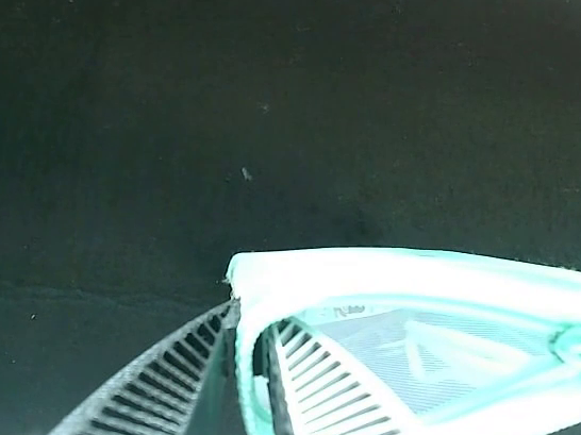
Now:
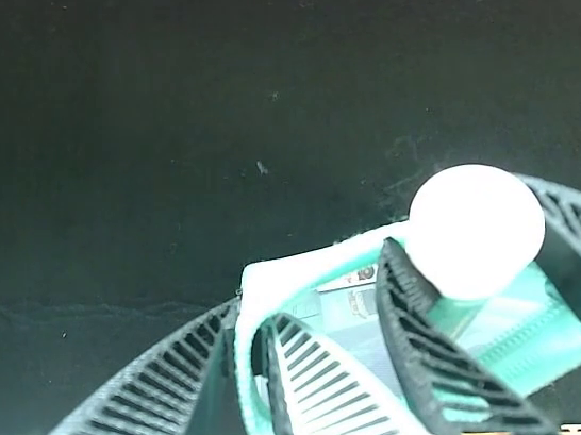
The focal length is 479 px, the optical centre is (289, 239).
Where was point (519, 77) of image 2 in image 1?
[490, 117]
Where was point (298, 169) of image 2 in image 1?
[280, 179]
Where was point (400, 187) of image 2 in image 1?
[374, 206]
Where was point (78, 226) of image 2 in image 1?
[59, 210]
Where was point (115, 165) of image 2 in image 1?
[103, 156]
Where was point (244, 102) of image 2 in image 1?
[235, 111]
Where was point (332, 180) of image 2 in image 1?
[312, 193]
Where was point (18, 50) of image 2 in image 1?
[20, 36]
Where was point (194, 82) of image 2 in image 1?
[189, 86]
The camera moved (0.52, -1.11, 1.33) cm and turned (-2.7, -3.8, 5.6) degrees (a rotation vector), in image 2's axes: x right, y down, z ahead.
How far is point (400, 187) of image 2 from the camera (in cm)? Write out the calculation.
Same point in image 1: (374, 206)
Lens distortion: small
Corrected for the turn = (374, 206) rotated by (2.7, 3.8, -5.6) degrees = (403, 173)
Shift in y = 173 - 187 = -14 px
Pixels from centre = 173 - 239 = -66 px
Depth = (focal length · move down - pixels from centre · move ahead) / shift = (479 · (-1.11) - (-66) · 1.33) / (-14) = (-531.69 - (-87.78)) / (-14) = -443.91 / (-14) = 31.7 cm
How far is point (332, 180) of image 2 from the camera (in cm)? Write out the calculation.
Same point in image 1: (312, 193)
Lens distortion: small
Corrected for the turn = (312, 193) rotated by (2.7, 3.8, -5.6) degrees = (338, 166)
Shift in y = 166 - 180 = -14 px
Pixels from centre = 166 - 239 = -73 px
Depth = (focal length · move down - pixels from centre · move ahead) / shift = (479 · (-1.11) - (-73) · 1.33) / (-14) = (-531.69 - (-97.09)) / (-14) = -434.6 / (-14) = 31.0 cm
